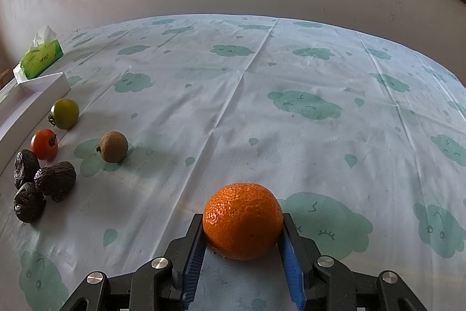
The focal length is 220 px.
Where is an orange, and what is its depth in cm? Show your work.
Position in the image: (243, 220)
Endpoints: (202, 223), (283, 220)
Size in the image = sqrt((283 - 202)^2 + (223 - 220)^2) = 81 px
True size ≈ 3.8 cm
Distance from the camera = focal length * true size / size in the image = 220 * 3.8 / 81 = 10.3 cm
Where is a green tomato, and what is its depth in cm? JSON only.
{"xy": [66, 113], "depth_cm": 17.6}
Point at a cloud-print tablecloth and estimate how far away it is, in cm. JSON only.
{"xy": [315, 106], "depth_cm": 19.9}
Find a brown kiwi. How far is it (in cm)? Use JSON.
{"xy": [113, 146], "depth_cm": 14.7}
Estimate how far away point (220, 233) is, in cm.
9.7
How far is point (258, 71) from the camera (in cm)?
24.3
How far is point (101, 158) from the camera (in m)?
0.163
